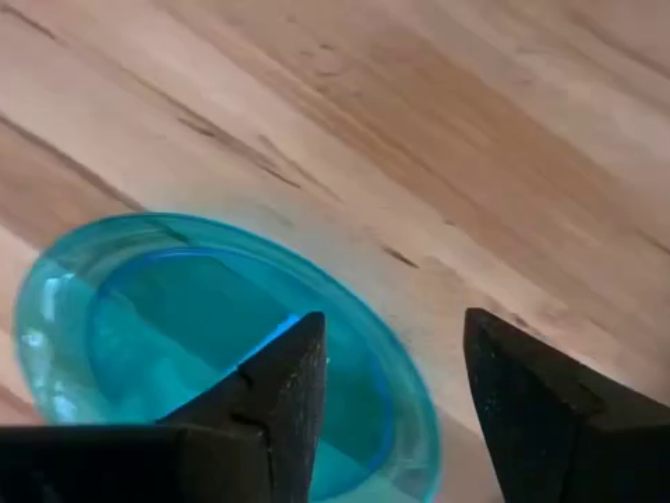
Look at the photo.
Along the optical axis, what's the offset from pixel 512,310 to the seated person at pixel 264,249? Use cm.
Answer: not in the image
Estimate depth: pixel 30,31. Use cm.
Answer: 13.6
